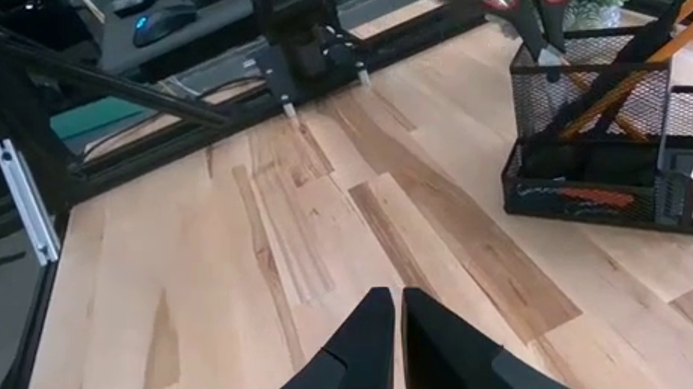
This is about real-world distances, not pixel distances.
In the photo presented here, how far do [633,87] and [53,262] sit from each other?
575 mm

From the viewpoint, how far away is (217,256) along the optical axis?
1.495 feet

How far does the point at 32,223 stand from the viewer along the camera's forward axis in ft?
1.79

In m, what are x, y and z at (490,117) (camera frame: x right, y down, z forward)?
(0.146, -0.077, 0.495)

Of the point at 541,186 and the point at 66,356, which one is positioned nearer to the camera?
the point at 541,186

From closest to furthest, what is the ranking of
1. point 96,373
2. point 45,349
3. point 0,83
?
1. point 96,373
2. point 45,349
3. point 0,83

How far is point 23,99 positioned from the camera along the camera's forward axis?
571 millimetres

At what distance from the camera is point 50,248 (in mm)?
542

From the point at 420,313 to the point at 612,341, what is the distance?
245 millimetres

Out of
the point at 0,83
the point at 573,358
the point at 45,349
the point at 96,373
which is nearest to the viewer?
the point at 573,358

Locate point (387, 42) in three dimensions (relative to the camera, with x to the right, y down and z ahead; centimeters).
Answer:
(5.7, -20.9, 68.3)

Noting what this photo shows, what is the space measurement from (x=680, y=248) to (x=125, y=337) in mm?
425

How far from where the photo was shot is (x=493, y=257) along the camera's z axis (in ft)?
1.16

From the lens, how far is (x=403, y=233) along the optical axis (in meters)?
0.40

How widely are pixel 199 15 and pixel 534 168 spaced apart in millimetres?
727

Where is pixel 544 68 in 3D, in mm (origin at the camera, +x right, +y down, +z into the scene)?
(141, -89, 347)

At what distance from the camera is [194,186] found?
22.39 inches

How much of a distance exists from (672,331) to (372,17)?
67.0cm

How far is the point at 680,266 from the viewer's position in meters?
0.30

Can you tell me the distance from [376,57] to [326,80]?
7.7 centimetres

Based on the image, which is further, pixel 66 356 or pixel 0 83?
pixel 0 83

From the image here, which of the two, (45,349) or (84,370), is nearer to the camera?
(84,370)

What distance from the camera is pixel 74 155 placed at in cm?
65.0
